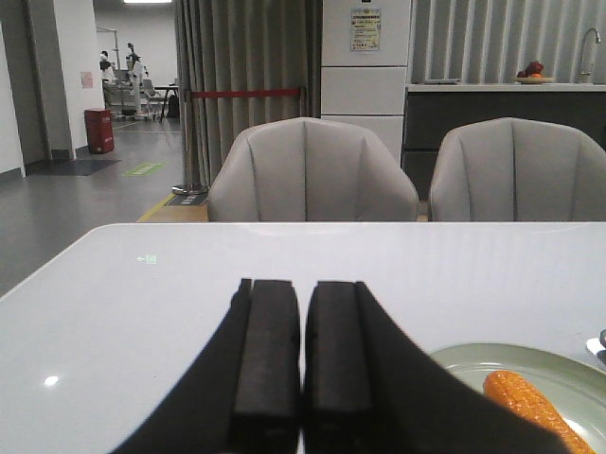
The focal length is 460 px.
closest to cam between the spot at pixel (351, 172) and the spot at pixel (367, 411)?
The spot at pixel (367, 411).

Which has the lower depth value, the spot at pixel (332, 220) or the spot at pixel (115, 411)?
The spot at pixel (115, 411).

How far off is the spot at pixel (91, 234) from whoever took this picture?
0.820 meters.

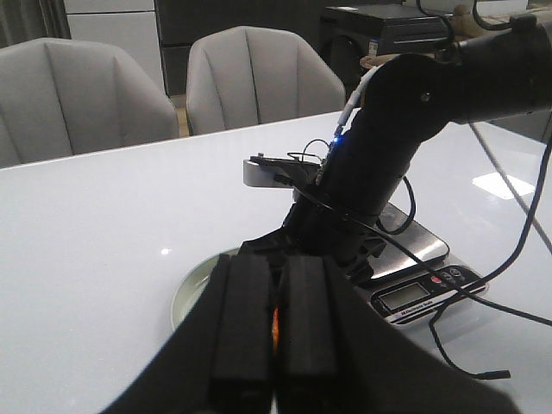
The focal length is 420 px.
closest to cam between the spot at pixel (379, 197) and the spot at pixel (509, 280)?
The spot at pixel (379, 197).

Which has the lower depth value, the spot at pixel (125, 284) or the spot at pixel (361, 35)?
The spot at pixel (125, 284).

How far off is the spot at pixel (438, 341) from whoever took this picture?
0.435 meters.

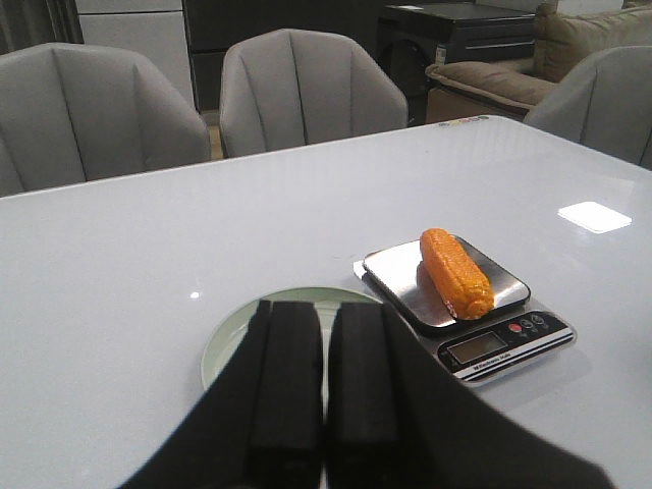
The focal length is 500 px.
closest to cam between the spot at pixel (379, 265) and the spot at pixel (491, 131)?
The spot at pixel (379, 265).

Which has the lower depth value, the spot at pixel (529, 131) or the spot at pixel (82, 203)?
The spot at pixel (82, 203).

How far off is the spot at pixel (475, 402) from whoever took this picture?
0.078 meters.

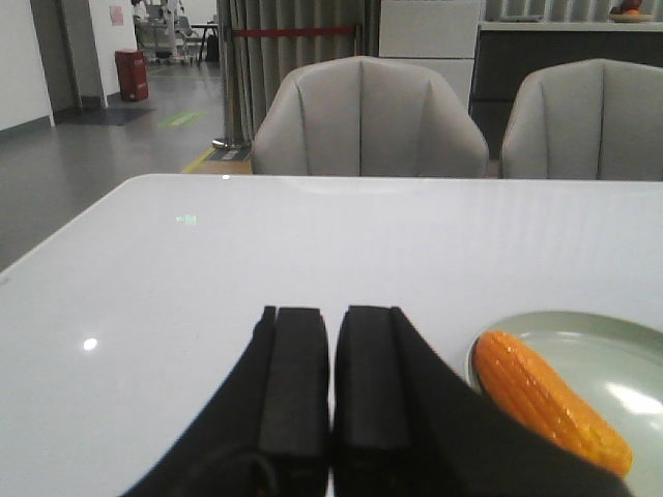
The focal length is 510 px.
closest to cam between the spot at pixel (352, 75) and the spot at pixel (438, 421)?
The spot at pixel (438, 421).

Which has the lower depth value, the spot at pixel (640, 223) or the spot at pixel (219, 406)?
The spot at pixel (219, 406).

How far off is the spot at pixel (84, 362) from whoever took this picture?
0.412 meters.

